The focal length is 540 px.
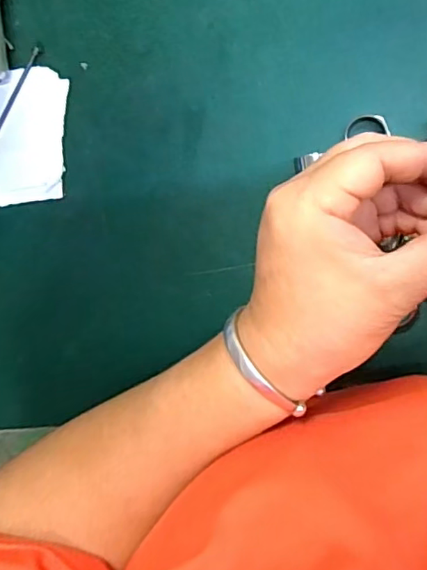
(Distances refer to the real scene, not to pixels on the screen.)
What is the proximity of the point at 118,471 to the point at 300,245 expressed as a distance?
5.04 inches

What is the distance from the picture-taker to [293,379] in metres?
0.22

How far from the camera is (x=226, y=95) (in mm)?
324

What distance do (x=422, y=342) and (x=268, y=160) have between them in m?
0.14

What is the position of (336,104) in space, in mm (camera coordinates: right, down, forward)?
(74, -108, 309)

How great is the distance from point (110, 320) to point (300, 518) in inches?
7.80

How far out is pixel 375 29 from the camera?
0.961ft

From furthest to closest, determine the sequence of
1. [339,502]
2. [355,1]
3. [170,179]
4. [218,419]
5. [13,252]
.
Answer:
[13,252], [170,179], [355,1], [218,419], [339,502]

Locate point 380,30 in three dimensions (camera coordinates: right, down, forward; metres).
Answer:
(0.099, -0.150, 0.292)

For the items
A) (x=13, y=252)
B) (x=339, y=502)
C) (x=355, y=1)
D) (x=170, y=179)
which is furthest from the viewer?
(x=13, y=252)

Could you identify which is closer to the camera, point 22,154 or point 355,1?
point 355,1

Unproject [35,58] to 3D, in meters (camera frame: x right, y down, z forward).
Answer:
(-0.115, -0.147, 0.347)

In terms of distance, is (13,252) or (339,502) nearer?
(339,502)

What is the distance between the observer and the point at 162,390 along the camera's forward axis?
0.825ft

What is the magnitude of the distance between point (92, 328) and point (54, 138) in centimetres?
12.3

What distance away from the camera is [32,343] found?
38.1 centimetres

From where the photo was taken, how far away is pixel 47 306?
378mm

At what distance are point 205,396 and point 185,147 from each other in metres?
0.16

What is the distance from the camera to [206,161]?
0.34m

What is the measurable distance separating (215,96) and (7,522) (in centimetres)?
23.6

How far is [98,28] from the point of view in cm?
33.7

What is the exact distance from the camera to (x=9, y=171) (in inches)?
14.39

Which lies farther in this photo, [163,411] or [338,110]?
[338,110]
